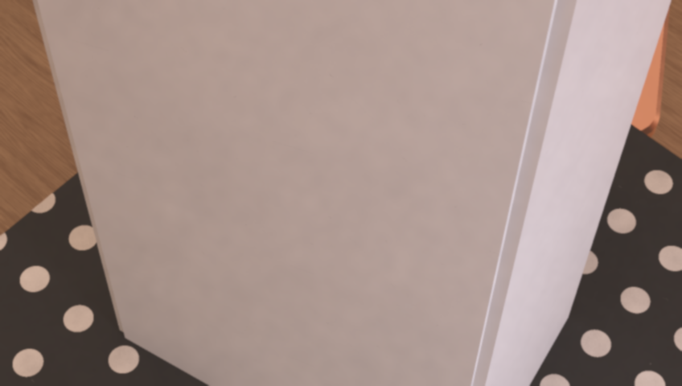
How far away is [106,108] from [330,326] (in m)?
0.20

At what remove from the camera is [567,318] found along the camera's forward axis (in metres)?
1.17

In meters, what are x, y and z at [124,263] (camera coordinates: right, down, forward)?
(-0.158, 0.051, 1.032)

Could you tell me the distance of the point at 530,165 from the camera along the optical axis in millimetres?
667

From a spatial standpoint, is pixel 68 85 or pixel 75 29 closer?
pixel 75 29

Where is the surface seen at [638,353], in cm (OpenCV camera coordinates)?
(24.3, 13.1, 115.6)

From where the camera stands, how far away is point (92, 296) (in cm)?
117.7

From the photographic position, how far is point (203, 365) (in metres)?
1.11

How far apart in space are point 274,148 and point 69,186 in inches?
19.52

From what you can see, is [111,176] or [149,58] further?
[111,176]

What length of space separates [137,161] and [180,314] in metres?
0.20

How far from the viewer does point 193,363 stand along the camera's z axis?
1.11 meters

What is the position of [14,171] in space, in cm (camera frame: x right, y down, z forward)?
(-51.3, -3.3, 223.0)

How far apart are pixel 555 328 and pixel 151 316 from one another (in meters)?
0.32

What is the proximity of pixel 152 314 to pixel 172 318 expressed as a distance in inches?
0.94

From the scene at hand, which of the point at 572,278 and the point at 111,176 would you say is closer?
the point at 111,176

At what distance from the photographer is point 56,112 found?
229.0 cm

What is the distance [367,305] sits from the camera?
2.845ft

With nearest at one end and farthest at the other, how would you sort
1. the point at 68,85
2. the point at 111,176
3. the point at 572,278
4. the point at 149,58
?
the point at 149,58
the point at 68,85
the point at 111,176
the point at 572,278

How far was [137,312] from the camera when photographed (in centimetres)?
109.6

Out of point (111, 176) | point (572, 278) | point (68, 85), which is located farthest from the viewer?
point (572, 278)

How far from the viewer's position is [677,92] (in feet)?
7.64

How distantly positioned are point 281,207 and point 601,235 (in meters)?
0.47
